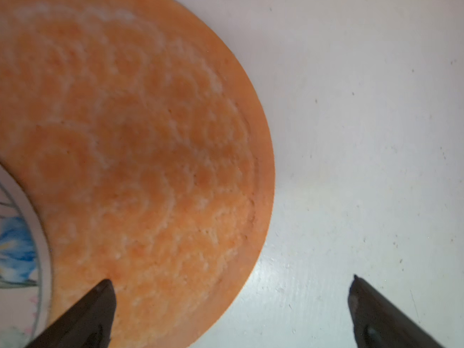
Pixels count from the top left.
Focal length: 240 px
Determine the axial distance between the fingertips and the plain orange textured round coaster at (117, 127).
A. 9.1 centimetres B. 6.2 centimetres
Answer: B.
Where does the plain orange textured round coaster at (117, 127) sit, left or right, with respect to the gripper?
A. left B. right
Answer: A.
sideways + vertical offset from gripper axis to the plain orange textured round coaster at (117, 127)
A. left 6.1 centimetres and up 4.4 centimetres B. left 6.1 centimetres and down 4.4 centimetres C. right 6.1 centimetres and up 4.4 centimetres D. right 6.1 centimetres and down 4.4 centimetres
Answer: A.
